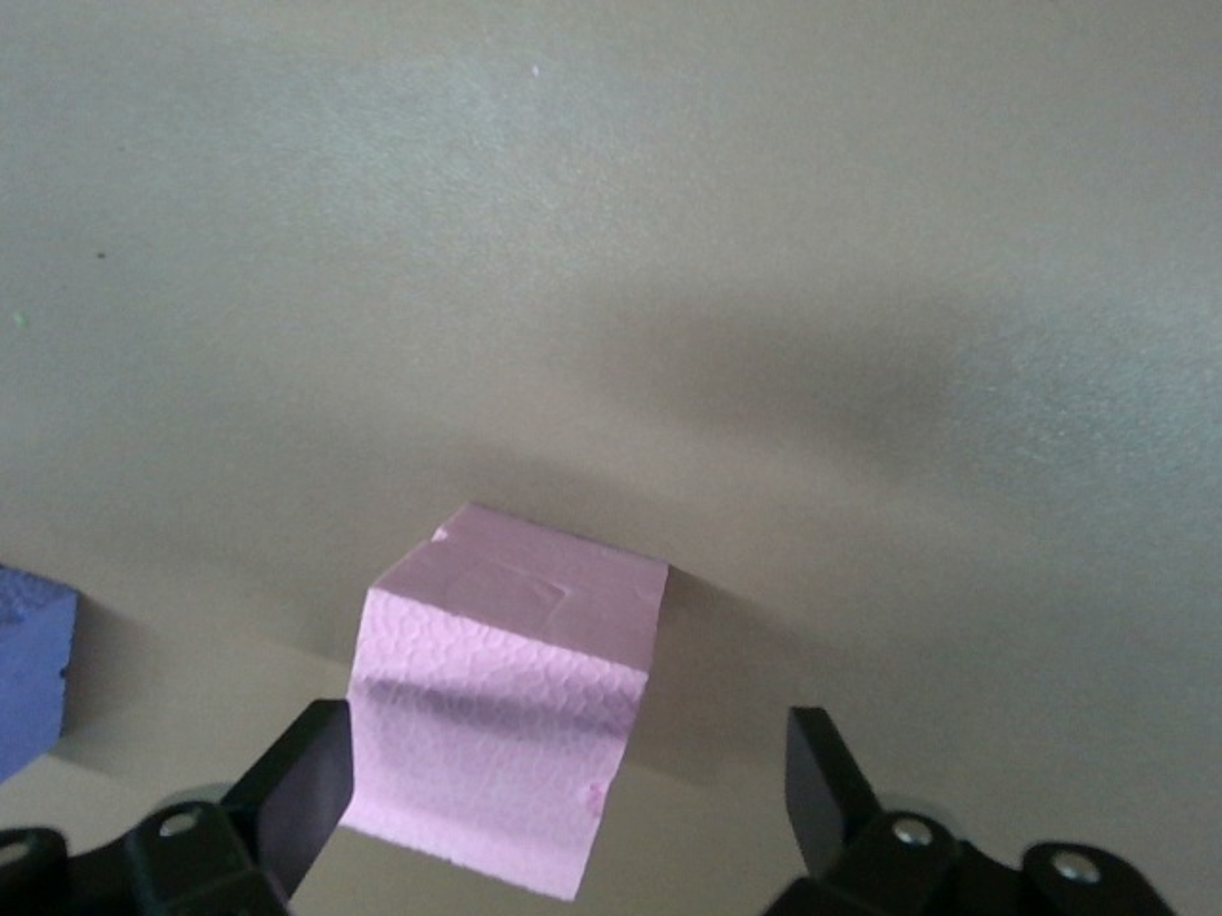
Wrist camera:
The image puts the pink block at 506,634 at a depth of 0.15 meters.
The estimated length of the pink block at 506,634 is 0.08 meters.
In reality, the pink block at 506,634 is 0.06 meters wide.
